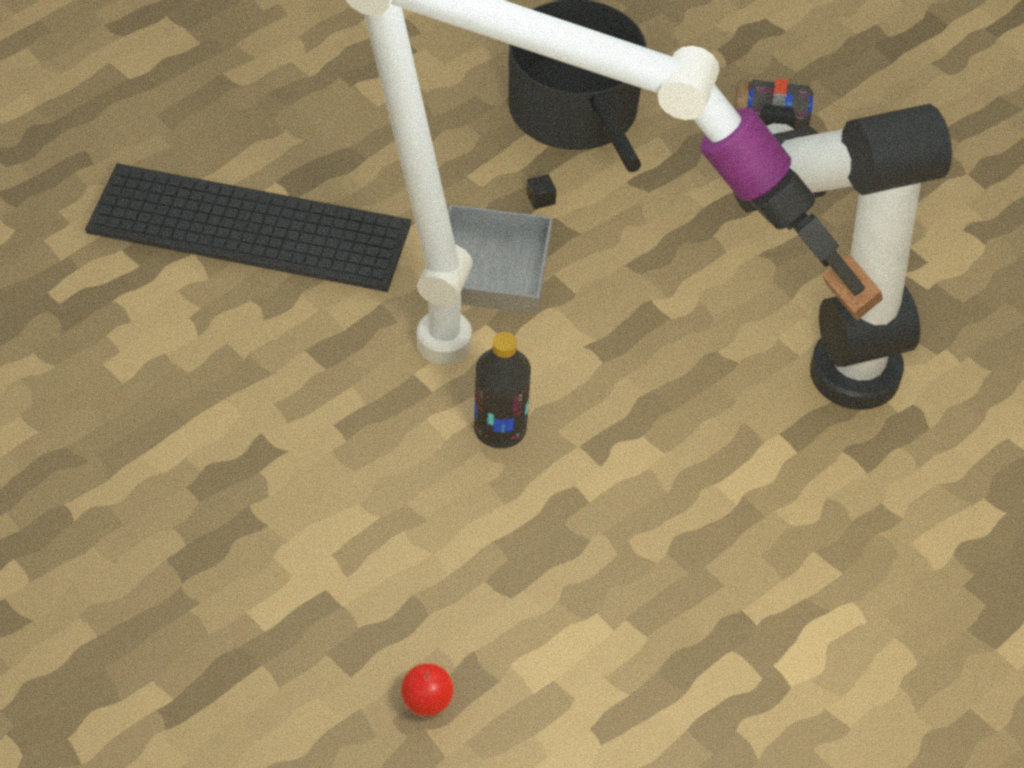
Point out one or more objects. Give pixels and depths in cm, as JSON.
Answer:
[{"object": "bottle", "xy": [502, 393], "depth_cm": 244.1}, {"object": "cube", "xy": [541, 191], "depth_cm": 276.7}]

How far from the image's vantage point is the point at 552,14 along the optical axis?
2.903 meters

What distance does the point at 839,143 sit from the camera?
2373mm

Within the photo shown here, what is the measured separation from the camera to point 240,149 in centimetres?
284.1

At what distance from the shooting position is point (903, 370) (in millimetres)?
2596

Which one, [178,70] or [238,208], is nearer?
[238,208]

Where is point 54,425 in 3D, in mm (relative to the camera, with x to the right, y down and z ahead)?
(-591, 54, 2532)

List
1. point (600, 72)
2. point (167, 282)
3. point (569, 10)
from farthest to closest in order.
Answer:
point (569, 10) > point (167, 282) > point (600, 72)

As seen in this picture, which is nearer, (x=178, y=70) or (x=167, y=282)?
(x=167, y=282)

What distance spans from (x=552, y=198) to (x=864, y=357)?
1.737 ft

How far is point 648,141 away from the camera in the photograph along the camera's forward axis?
2.881m

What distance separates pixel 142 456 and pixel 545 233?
0.653m

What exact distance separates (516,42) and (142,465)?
0.755 meters

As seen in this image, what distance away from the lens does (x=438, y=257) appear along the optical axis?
246.5 cm

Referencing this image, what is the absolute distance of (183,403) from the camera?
100.80 inches

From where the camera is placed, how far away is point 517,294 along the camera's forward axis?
2.648 meters

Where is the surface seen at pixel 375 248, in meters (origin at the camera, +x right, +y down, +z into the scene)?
(-0.189, -0.187, 2.713)

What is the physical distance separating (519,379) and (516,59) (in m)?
0.669
